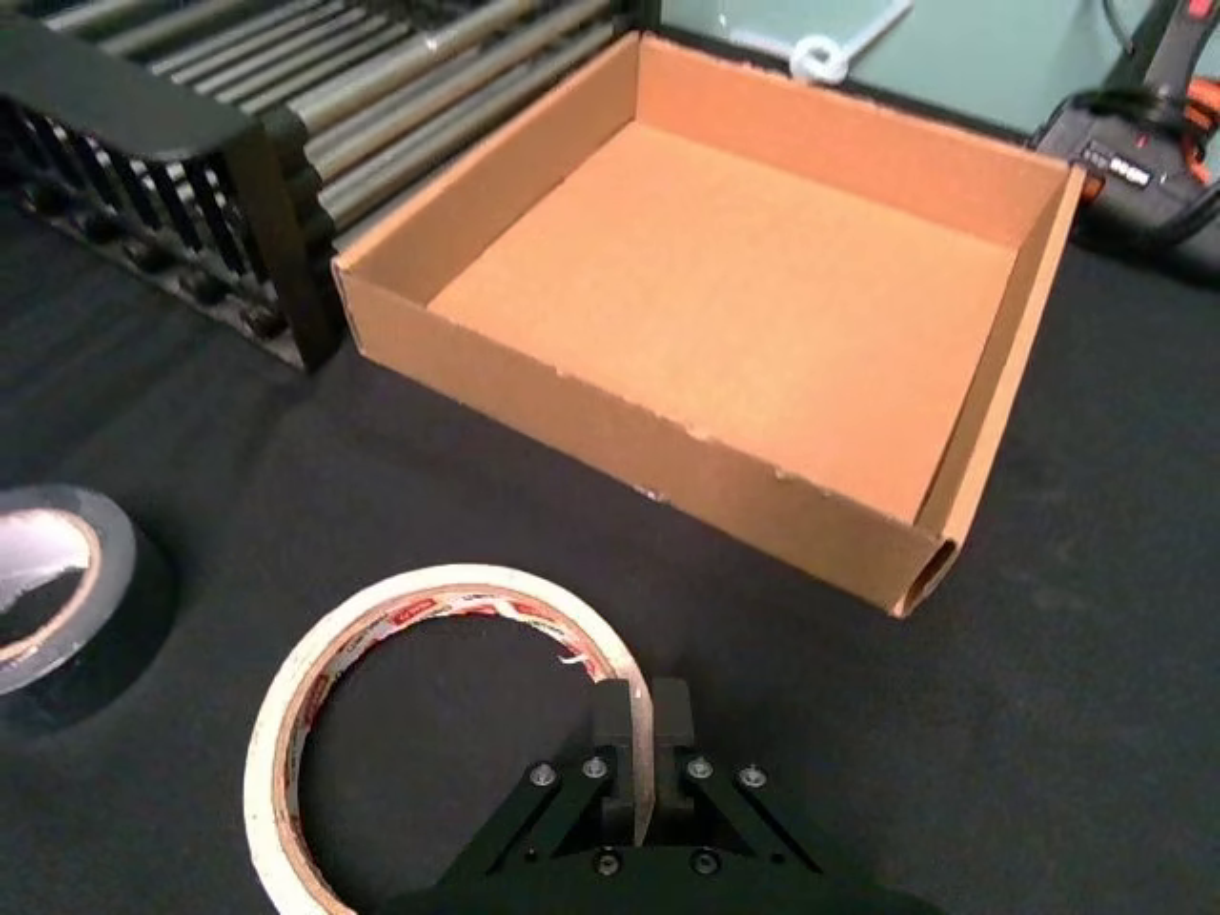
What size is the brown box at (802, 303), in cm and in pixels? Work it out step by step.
Actual span ≈ 20.1 cm
Endpoints: (480, 145), (1009, 404)
Span in pixels = √((1009 - 480)² + (404 - 145)²) = 589 px
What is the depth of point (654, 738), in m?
0.163
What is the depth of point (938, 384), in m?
0.265
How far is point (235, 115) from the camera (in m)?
0.196
